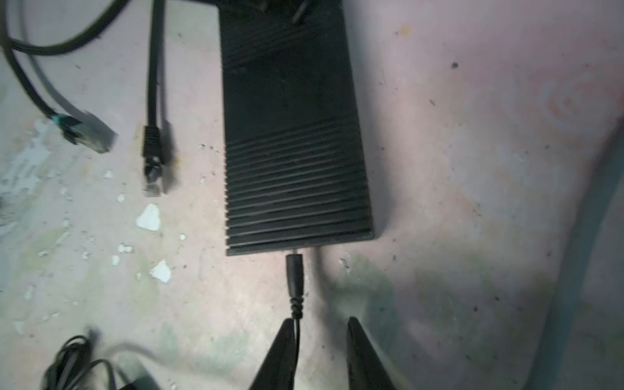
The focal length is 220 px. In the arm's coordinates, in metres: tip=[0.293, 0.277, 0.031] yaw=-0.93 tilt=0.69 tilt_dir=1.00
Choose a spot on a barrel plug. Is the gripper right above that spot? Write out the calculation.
Barrel plug: pixel (294, 273)
Spot straight below the gripper: (324, 317)
Offset right in the picture ≈ -0.010 m
Offset up in the picture ≈ 0.021 m
Picture right, in the arm's axes = (cos(yaw), sin(yaw)) = (cos(-0.93), sin(-0.93)) = (0.598, -0.802)
Picture up, in the arm's axes = (-sin(yaw), cos(yaw)) = (0.802, 0.598)
Move = offset right × picture right + offset up × picture up = -0.010 × (0.598, -0.802) + 0.021 × (0.802, 0.598) = (0.011, 0.021) m
New position = tip + move = (0.293, 0.277) + (0.011, 0.021) = (0.304, 0.298) m
Length of the move = √(0.011² + 0.021²) = 0.024 m
Lined up (within 0.02 m)? 0.024 ≥ 0.02, so no
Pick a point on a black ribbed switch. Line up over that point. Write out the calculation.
Black ribbed switch: pixel (296, 152)
Spot straight below the gripper: (324, 317)
Offset right in the picture ≈ -0.005 m
Offset up in the picture ≈ 0.072 m
Picture right, in the arm's axes = (cos(yaw), sin(yaw)) = (cos(-0.93), sin(-0.93)) = (0.598, -0.802)
Picture up, in the arm's axes = (-sin(yaw), cos(yaw)) = (0.802, 0.598)
Move = offset right × picture right + offset up × picture up = -0.005 × (0.598, -0.802) + 0.072 × (0.802, 0.598) = (0.055, 0.047) m
New position = tip + move = (0.293, 0.277) + (0.055, 0.047) = (0.348, 0.324) m
Length of the move = √(0.055² + 0.047²) = 0.072 m
Lined up before moving (within 0.02 m)? 0.072 ≥ 0.02, so no
